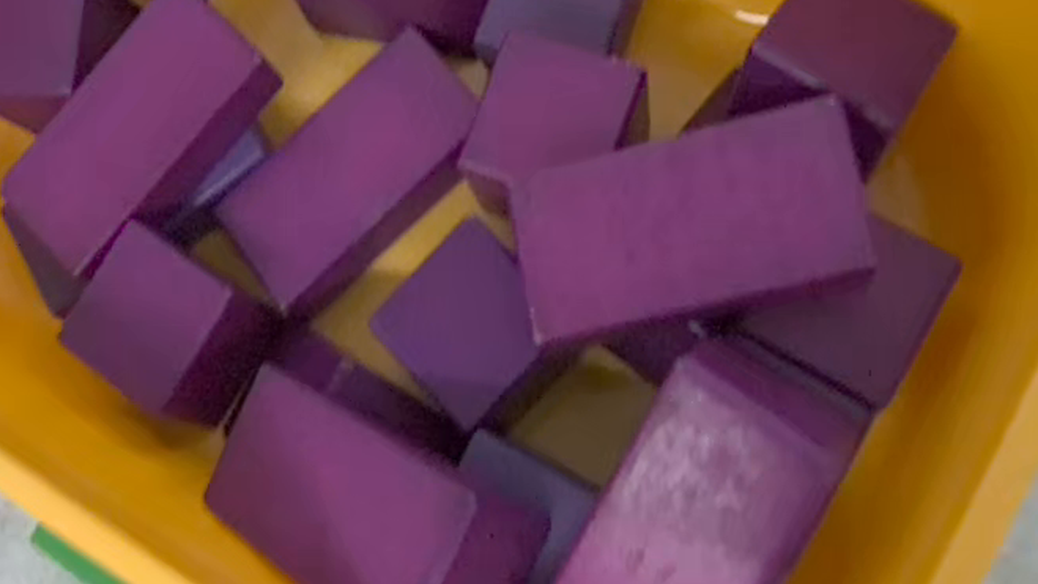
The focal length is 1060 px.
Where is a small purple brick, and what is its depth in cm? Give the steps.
Location: (355, 178)
Opposite edges: (254, 270), (457, 79)
Span in the image = √((457 − 254)² + (270 − 79)²) = 279 px
Actual span ≈ 5.4 cm
Distance from the camera = focal length × actual span ÷ span in the image = 1060 × 5.4 ÷ 279 = 20.5 cm
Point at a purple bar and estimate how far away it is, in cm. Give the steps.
Location: (701, 224)
Opposite edges: (523, 267), (862, 186)
Span in the image = √((862 − 523)² + (267 − 186)²) = 349 px
Actual span ≈ 5.8 cm
Distance from the camera = focal length × actual span ÷ span in the image = 1060 × 5.8 ÷ 349 = 17.6 cm
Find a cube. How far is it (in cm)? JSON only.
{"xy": [566, 99], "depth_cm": 20.2}
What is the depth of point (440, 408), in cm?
21.1
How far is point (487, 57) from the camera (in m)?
0.218
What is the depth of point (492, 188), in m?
0.205
